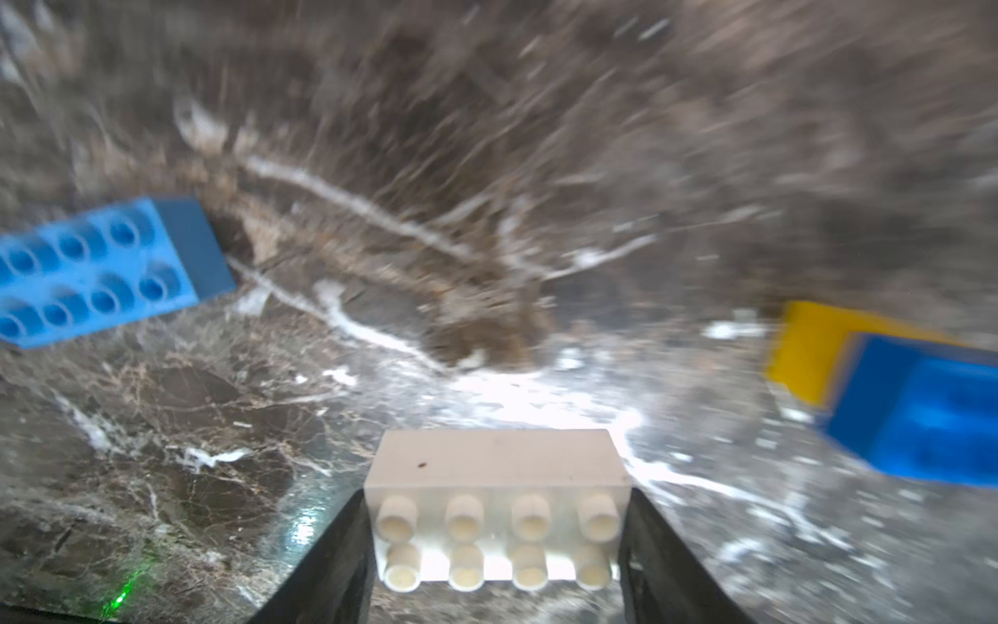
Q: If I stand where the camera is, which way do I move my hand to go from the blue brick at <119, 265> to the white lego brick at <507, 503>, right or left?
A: right
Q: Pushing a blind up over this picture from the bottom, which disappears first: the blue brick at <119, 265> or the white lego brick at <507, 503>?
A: the white lego brick
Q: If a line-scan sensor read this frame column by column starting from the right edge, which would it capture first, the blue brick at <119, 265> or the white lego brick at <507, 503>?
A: the white lego brick
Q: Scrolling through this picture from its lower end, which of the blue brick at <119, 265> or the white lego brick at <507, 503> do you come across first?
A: the white lego brick
